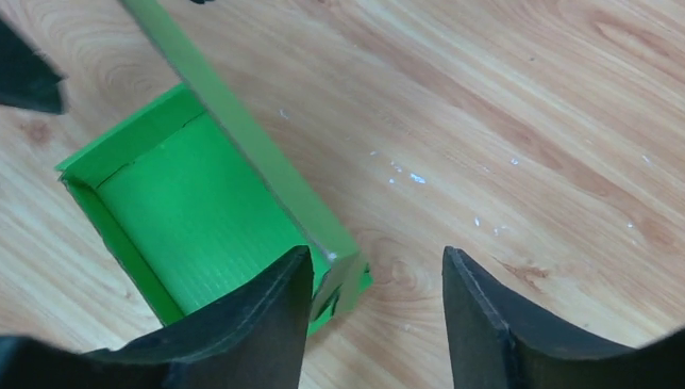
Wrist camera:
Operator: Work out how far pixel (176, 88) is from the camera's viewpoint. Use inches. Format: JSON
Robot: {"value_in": 9.1}
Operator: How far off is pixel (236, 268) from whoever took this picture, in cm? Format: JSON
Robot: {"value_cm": 22.5}
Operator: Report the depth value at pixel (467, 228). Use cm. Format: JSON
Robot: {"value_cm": 22.9}
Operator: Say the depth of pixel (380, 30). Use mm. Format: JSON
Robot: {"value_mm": 262}
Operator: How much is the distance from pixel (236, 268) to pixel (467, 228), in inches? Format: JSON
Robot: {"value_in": 4.6}
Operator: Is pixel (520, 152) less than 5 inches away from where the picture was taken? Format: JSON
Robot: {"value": false}
